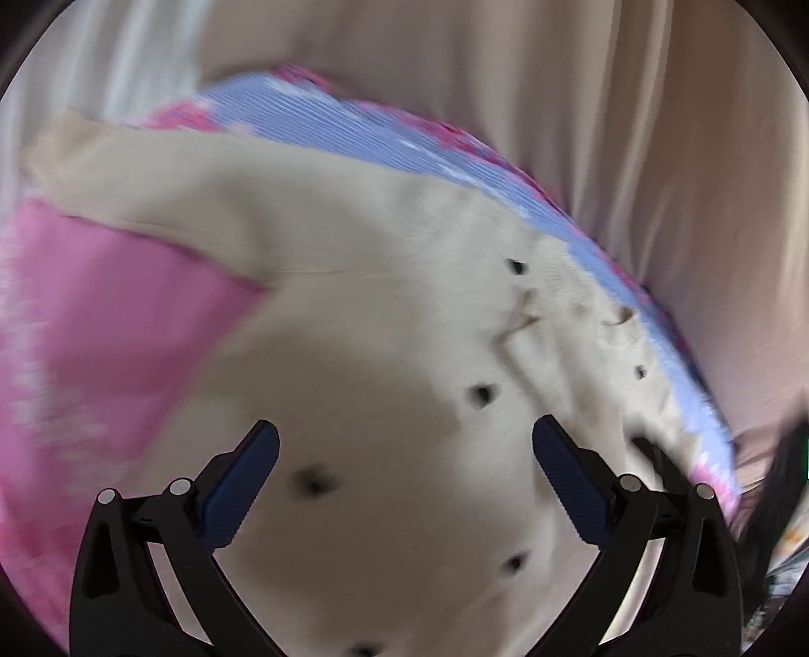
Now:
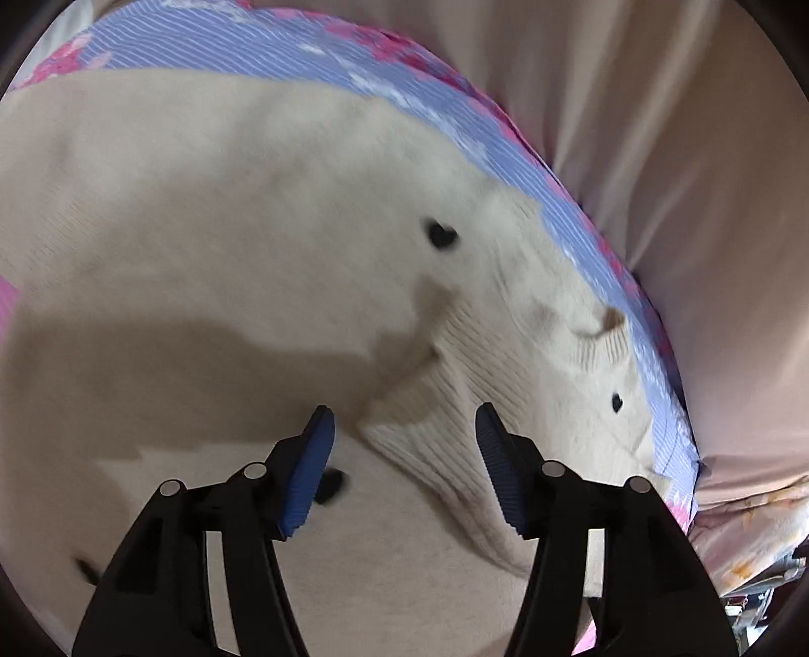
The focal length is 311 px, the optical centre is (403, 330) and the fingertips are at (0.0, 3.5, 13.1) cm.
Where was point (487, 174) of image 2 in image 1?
[533, 228]
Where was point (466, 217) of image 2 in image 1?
[528, 256]
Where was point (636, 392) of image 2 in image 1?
[655, 367]
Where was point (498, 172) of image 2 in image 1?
[537, 225]
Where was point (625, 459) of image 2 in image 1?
[655, 419]
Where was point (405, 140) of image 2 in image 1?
[488, 213]
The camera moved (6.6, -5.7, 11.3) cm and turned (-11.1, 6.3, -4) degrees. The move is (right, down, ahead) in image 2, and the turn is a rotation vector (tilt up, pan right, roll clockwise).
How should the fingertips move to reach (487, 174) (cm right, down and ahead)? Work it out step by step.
In image 1: (533, 228)
Lens distortion: too large to triangulate
Depth ≈ 18.7 cm
Right of the camera ≈ 5.7 cm
Down from the camera ≈ -10.7 cm
From the fingertips = (right, down, depth) − fingertips = (5.7, -10.7, 18.7) − (0.0, 3.5, 13.1) = (5.7, -14.2, 5.6) cm
Is that point where the fingertips would close? no
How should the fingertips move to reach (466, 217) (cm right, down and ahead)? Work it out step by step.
In image 1: (528, 256)
Lens distortion: too large to triangulate
Depth ≈ 17.7 cm
Right of the camera ≈ 3.9 cm
Down from the camera ≈ -6.9 cm
From the fingertips = (right, down, depth) − fingertips = (3.9, -6.9, 17.7) − (0.0, 3.5, 13.1) = (3.9, -10.4, 4.6) cm
Is that point where the fingertips would close? no
